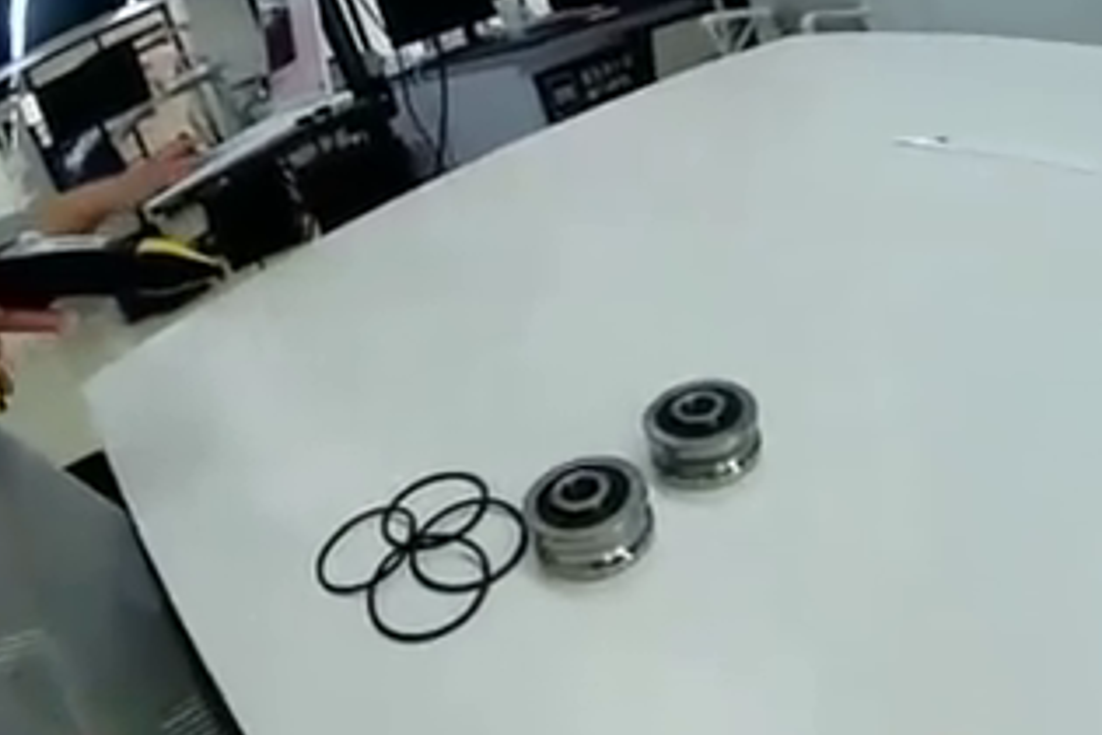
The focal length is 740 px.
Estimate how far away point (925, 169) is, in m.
0.41
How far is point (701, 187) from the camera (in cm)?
49.2
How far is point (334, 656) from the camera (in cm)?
23.7
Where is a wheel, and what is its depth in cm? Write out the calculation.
Pixel: (589, 519)
Edges: (532, 531), (648, 505)
Size in the image = sqrt((648 - 532)^2 + (531 - 505)^2) = 119 px
True size: about 3.7 cm
Distance = focal length * true size / size in the image = 740 * 3.7 / 119 = 23.0 cm
